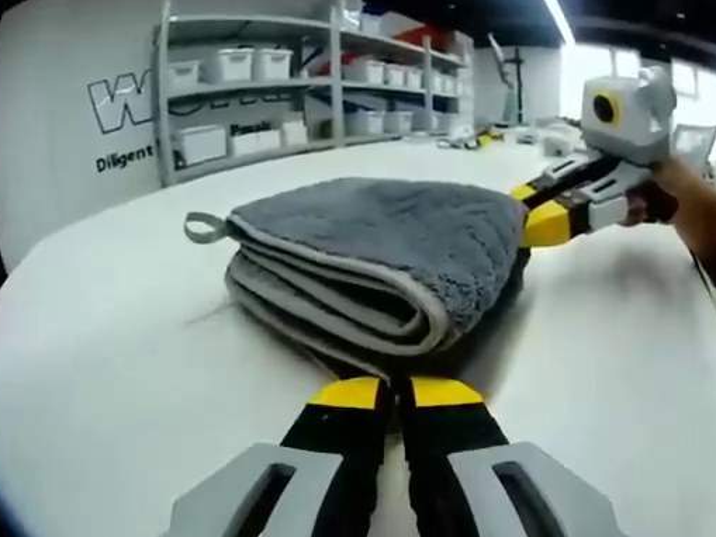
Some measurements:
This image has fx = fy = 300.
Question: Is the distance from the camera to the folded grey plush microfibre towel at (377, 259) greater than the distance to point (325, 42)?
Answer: Nope.

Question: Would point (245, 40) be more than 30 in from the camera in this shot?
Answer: Yep.

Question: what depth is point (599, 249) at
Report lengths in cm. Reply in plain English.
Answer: Relative to the camera, point (599, 249) sits at a depth of 23.9 cm.

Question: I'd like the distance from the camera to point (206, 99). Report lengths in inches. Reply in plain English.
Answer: Point (206, 99) appears at a camera distance of 80.5 in.

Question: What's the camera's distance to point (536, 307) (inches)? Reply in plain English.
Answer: Seen from the camera, point (536, 307) lies at a depth of 7.0 in.

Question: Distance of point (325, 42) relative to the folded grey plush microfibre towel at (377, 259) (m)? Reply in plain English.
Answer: A straight line from the folded grey plush microfibre towel at (377, 259) to point (325, 42) would be 3.399 m long.

